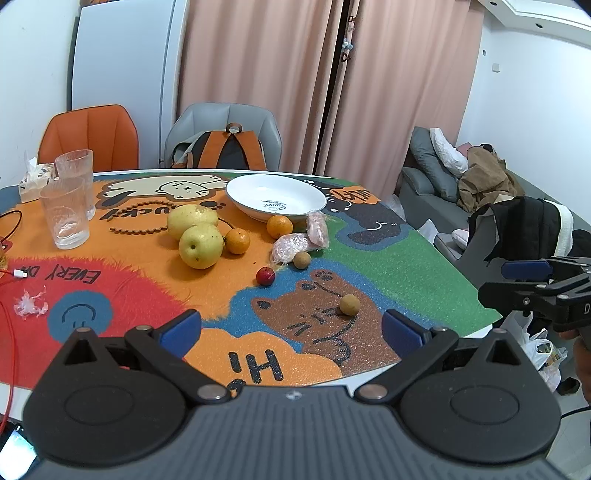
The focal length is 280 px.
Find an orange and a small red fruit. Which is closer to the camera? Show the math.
Orange: pixel (280, 225), depth ≈ 45.6 cm
Small red fruit: pixel (265, 276), depth ≈ 36.4 cm
Depths: 36.4 < 45.6
Closer: small red fruit
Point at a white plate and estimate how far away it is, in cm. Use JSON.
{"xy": [261, 195], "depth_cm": 60.0}
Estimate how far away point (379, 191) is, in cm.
230.5
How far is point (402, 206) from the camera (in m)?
2.179
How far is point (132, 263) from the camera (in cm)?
35.2
